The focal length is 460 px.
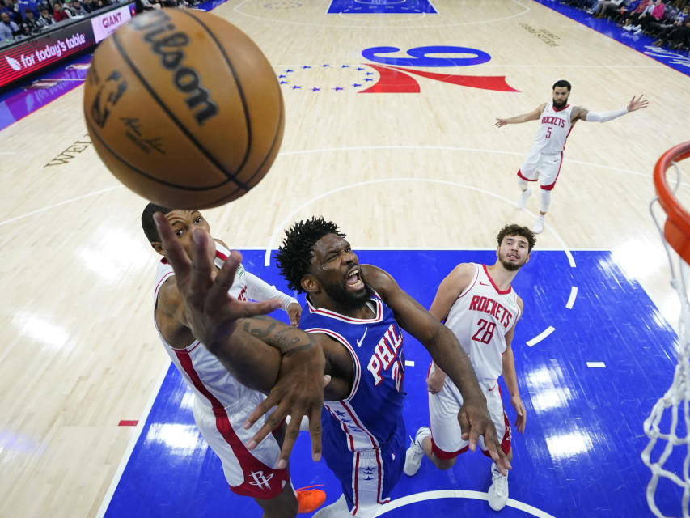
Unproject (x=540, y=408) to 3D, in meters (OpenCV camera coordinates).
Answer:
(1.57, 1.19, 3.66)

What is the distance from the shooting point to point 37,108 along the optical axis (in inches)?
385

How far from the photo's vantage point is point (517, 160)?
293 inches

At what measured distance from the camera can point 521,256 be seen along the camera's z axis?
3035mm

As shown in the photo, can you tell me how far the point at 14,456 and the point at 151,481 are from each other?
112cm

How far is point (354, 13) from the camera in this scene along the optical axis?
1847cm

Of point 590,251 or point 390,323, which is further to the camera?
point 590,251

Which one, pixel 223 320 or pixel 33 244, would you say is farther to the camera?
pixel 33 244

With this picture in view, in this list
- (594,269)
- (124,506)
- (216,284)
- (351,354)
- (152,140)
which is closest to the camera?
(216,284)

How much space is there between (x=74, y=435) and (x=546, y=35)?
1686 centimetres

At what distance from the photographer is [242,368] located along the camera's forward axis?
1.27 meters

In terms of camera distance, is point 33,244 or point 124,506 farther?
point 33,244

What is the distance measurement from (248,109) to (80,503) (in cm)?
306

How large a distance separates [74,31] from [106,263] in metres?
10.6

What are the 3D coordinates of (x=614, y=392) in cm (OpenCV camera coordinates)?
(222, 110, 377)

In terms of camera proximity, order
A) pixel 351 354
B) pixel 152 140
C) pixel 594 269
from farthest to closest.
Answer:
1. pixel 594 269
2. pixel 351 354
3. pixel 152 140

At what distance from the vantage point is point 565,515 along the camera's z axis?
2.96 meters

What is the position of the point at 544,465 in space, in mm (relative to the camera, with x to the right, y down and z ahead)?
(1428, 1476, 3267)

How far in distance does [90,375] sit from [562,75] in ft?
38.8

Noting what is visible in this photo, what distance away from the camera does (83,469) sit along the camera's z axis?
3.32 meters

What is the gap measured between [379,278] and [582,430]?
227cm

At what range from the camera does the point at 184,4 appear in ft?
63.4

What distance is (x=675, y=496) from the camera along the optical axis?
306 centimetres
